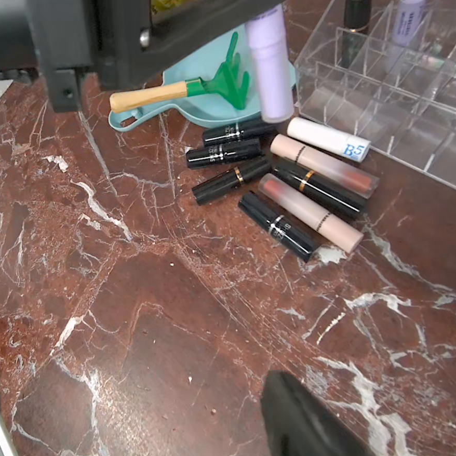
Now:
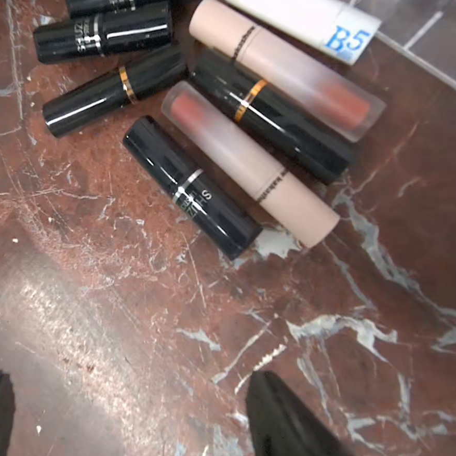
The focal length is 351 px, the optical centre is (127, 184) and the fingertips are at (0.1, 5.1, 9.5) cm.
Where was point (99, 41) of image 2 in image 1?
[222, 156]
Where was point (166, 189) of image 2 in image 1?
[264, 228]
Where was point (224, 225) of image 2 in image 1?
[299, 241]
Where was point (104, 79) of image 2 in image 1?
[226, 174]
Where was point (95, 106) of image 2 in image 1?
[222, 188]
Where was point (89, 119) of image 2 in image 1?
[216, 195]
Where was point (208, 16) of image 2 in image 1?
[279, 142]
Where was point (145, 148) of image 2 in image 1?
[251, 206]
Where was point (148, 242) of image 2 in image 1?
[254, 260]
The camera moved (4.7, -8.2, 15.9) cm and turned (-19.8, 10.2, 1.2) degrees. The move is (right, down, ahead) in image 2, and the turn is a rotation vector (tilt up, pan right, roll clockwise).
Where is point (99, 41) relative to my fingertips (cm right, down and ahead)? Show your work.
In image 1: (222, 156)
Lens distortion: small
Without the rotation = (222, 156) rotated by (19.8, -10.2, -1.2) degrees = (160, 26)
Parallax in x = 160 − 99 = 61 px
Pixels from centre = 160 − 127 = 33 px
Depth = (focal length × move right − pixels from centre × move ahead) ÷ parallax = (351 × 4.7 − 33 × 15.9) ÷ 61 = (1649.7 − 524.7) ÷ 61 = 1125 ÷ 61 = 18.4 cm
Right of the camera ≈ -1.5 cm
Down from the camera ≈ -7.0 cm
Offset = (right, down, depth) − fingertips = (-1.5, -7.0, 18.4) − (0.1, 5.1, 9.5) = (-1.6, -12.1, 8.9) cm
Between the fingers? no
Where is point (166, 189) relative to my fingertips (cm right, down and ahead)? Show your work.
In image 1: (264, 228)
Lens distortion: small, but non-square pixels can throw off triangulation
Depth by eye ≈ 16.7 cm
Right of the camera = (x − centre x) × depth ÷ focal length = (166 − 127) × 16.7 ÷ 351 = 1.9 cm
Down from the camera = (y − centre y) × depth ÷ focal length = (189 − 184) × 16.7 ÷ 351 = 0.2 cm
Offset = (right, down, depth) − fingertips = (1.9, 0.2, 16.7) − (0.1, 5.1, 9.5) = (1.8, -4.9, 7.2) cm
Between the fingers? no
